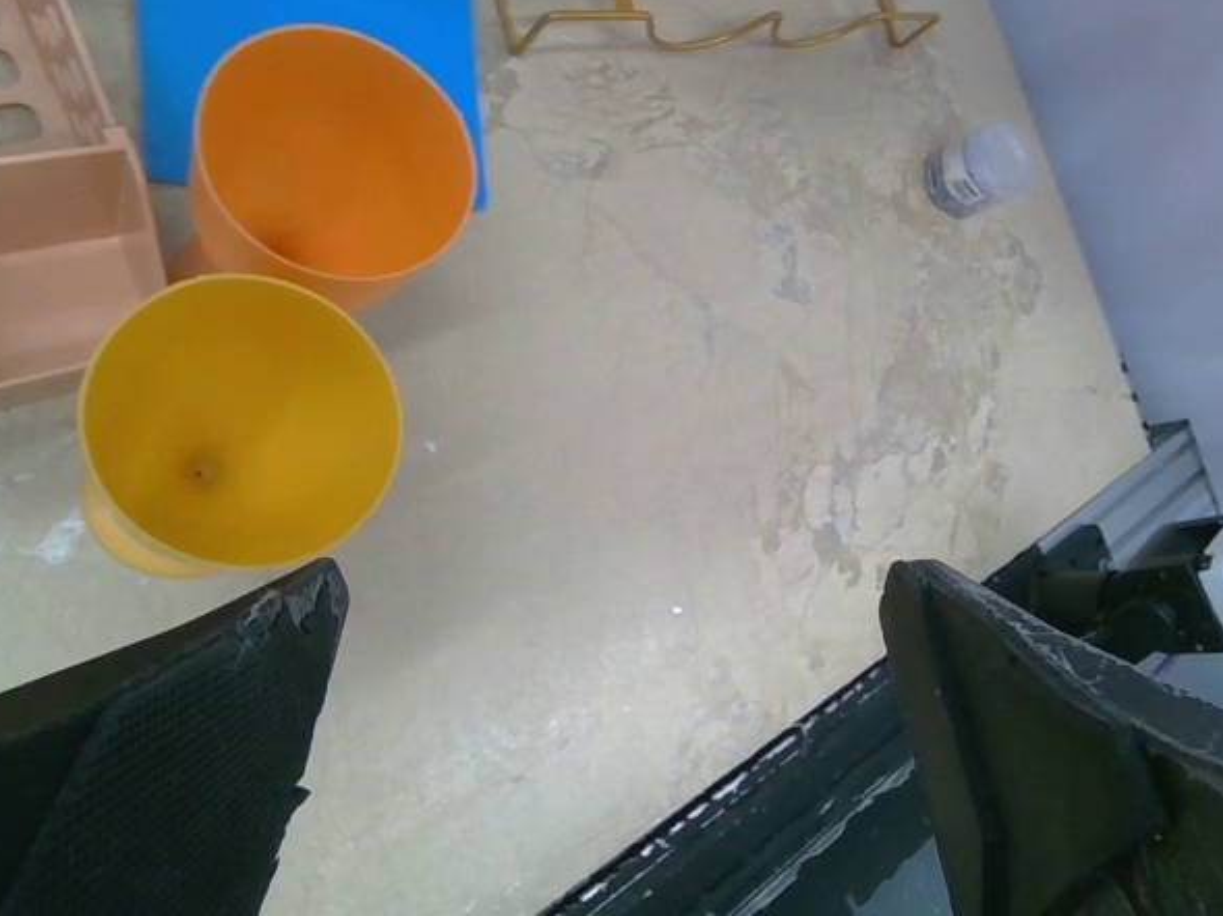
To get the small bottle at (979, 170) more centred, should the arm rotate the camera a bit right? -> Yes.
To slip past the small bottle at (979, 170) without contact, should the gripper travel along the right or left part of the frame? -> Left.
